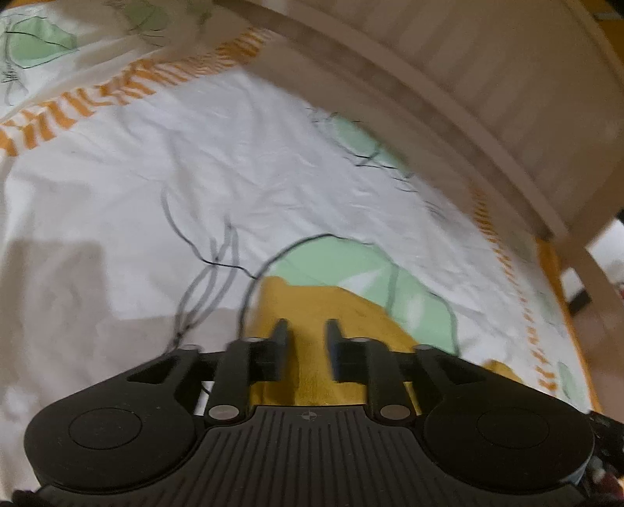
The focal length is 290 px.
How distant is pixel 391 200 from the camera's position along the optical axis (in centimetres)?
42.2

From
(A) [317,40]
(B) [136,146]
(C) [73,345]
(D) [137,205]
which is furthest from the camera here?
(A) [317,40]

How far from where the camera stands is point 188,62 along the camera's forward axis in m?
0.400

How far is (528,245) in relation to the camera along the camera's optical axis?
74.8cm

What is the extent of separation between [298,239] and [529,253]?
2.827 ft

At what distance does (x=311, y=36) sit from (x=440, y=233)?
714mm

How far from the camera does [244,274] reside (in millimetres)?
201

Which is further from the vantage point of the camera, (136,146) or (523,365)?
(523,365)

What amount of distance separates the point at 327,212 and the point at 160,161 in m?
0.177

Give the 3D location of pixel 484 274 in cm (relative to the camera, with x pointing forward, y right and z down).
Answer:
(44.0, 31.1, 2.3)

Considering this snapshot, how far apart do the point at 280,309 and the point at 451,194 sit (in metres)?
0.623

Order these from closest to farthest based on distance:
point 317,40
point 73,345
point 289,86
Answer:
point 73,345
point 289,86
point 317,40

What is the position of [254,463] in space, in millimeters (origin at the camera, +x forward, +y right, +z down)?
(46, -10, 39)

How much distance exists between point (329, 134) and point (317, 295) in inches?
15.05

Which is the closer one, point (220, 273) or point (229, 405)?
point (229, 405)

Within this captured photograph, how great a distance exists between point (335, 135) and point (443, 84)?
50.8 cm

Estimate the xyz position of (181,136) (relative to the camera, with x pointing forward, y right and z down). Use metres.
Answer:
(0.259, -0.131, -0.129)

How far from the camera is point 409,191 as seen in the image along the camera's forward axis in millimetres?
473

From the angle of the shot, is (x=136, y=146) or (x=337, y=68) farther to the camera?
(x=337, y=68)

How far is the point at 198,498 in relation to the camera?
0.034m

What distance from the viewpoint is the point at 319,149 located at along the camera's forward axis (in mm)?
422

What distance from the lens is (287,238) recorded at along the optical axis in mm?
246

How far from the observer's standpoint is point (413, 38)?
63.0 cm
